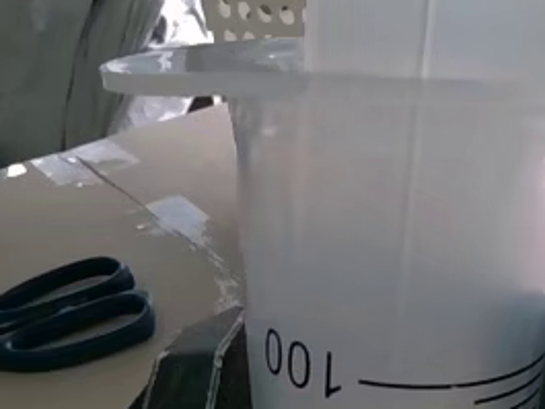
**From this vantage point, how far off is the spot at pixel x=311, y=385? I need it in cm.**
7.8 cm.

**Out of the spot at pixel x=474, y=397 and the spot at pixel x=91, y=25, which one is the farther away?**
The spot at pixel x=91, y=25.

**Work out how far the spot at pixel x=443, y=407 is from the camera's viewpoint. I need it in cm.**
7.6 cm.

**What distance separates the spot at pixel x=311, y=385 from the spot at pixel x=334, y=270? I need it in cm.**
1.2 cm.

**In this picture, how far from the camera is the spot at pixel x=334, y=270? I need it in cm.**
7.5 cm.

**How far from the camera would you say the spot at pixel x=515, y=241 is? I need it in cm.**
7.5 cm.

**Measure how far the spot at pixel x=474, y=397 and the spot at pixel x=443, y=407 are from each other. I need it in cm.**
0.3 cm.

